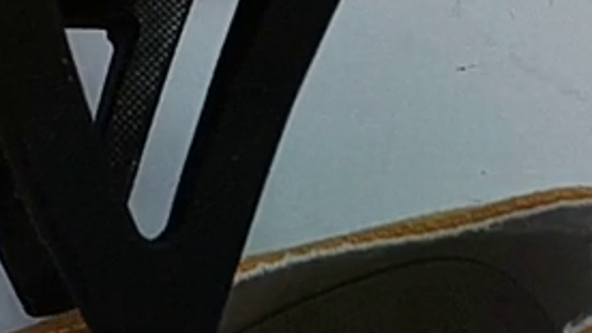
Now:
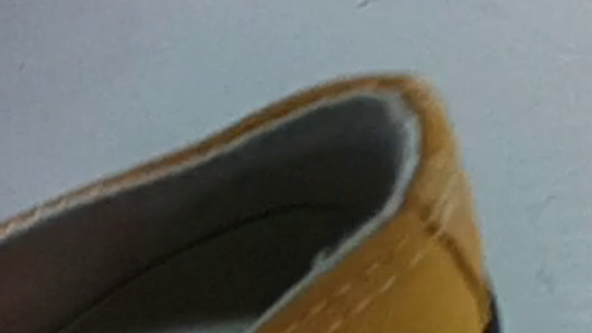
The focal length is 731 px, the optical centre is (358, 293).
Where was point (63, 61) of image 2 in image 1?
hidden
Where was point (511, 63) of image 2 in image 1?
[591, 147]
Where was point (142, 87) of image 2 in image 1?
hidden
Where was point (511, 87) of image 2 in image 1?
[591, 169]
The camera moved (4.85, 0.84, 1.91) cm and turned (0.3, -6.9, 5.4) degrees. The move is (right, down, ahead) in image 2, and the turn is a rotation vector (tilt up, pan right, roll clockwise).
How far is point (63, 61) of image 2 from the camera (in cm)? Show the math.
Match in image 1: hidden, so can't triangulate
Depth by eye ≈ 20.3 cm
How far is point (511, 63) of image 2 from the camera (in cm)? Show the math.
Match in image 1: (591, 147)
Lens distortion: too large to triangulate
Depth by eye ≈ 17.2 cm
